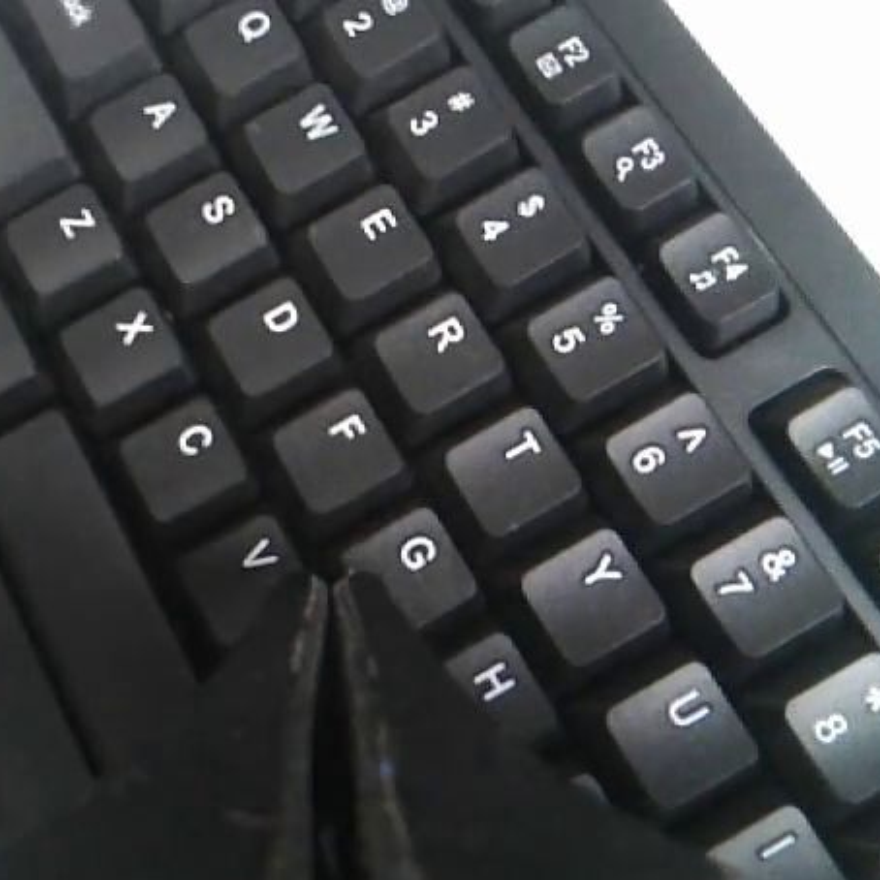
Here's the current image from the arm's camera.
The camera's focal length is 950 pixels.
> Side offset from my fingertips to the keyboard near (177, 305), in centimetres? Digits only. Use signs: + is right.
-2.1
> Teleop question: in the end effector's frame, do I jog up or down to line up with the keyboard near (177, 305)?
up
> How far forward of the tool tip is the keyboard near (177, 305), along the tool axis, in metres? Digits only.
0.034
